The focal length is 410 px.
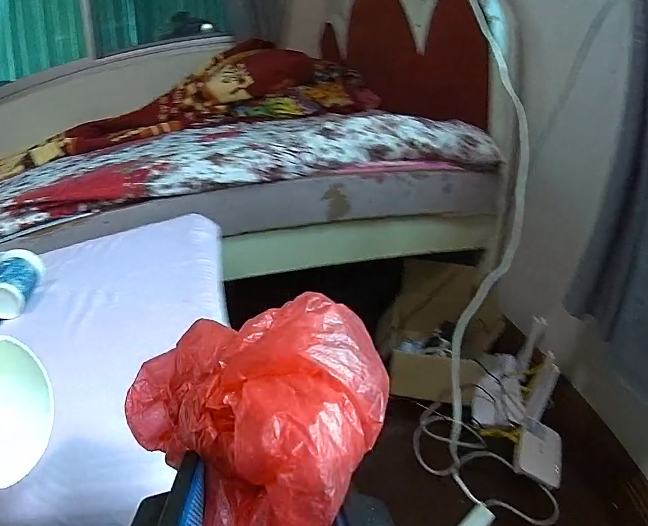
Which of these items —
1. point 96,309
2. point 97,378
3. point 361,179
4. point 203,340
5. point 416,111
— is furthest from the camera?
point 416,111

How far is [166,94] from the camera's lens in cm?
174.3

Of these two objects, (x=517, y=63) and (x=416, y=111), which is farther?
(x=416, y=111)

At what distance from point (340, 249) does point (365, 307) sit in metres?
0.30

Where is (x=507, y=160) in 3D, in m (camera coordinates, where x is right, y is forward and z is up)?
(0.451, 0.919, 0.270)

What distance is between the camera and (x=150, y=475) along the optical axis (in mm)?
223

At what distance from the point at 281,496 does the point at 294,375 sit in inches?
1.17

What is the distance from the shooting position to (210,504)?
0.09m

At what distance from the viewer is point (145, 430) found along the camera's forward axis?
0.398 feet

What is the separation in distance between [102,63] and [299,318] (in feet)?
7.46

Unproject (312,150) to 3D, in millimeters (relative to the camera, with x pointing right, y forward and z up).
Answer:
(-18, 812, 229)

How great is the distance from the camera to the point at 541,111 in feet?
2.70

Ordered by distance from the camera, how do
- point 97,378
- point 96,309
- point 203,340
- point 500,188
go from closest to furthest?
point 203,340, point 97,378, point 96,309, point 500,188

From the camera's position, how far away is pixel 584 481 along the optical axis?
2.138 ft

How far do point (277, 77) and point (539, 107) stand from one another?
0.94 m

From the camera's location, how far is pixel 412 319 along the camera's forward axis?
1067 mm

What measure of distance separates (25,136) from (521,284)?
7.509 feet

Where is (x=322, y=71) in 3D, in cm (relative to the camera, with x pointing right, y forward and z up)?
(2.0, 150.9, 76.9)

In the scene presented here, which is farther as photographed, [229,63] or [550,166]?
[229,63]

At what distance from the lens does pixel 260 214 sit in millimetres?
793

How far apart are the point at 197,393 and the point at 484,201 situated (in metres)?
0.97

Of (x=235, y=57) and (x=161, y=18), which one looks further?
(x=161, y=18)

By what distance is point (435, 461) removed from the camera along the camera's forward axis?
723mm
